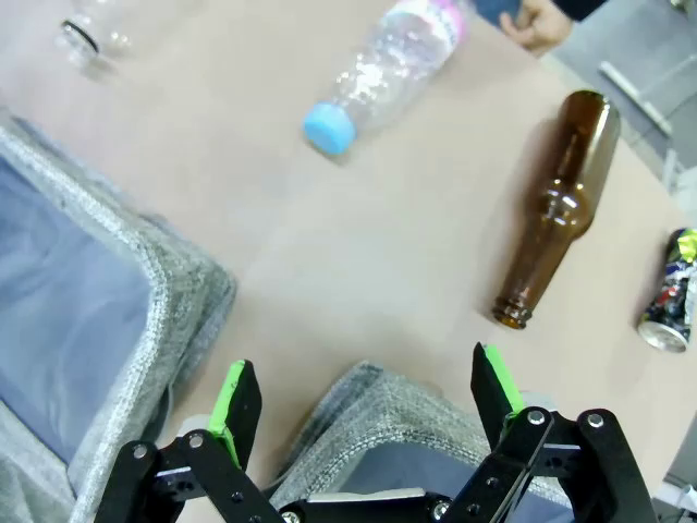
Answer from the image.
Compute the depth of the blue cap at x=329, y=129 in camera coordinates. Roughly is fine. approximately 25 cm
Estimate how far from the lens the spot at pixel x=155, y=192 is. Roughly is fine. approximately 28 cm
Identify whichever of the spot at pixel x=363, y=166 and the spot at pixel x=233, y=496 lies farther from the camera. the spot at pixel x=363, y=166
What's the distance from my viewpoint to the spot at pixel x=158, y=197? Roughly is fine. approximately 28 cm
In three-dimensional space, how far apart are the blue cap at x=329, y=129 and the spot at pixel x=158, y=197? Roughly is fine. approximately 14 cm
Between the spot at pixel x=59, y=47 and the spot at pixel x=493, y=324, which is further from where the shot was taken? the spot at pixel x=59, y=47
Compute the depth of the spot at pixel x=179, y=175 in camera coordinates. Roughly is fine. approximately 28 cm
